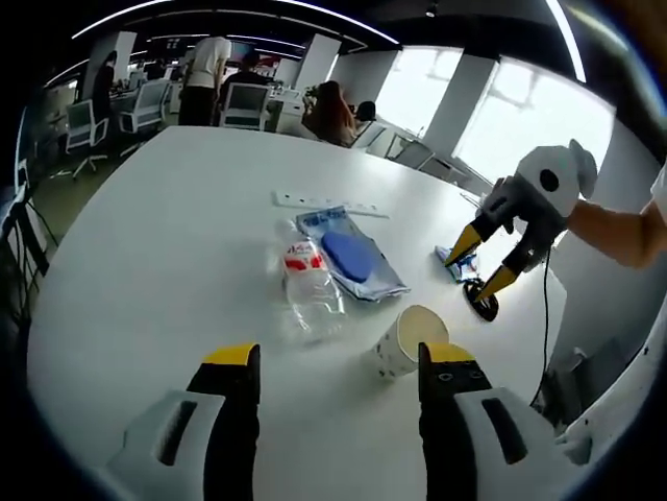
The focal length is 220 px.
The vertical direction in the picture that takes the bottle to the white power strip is up.
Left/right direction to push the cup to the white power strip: left.
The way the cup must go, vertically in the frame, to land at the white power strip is up.
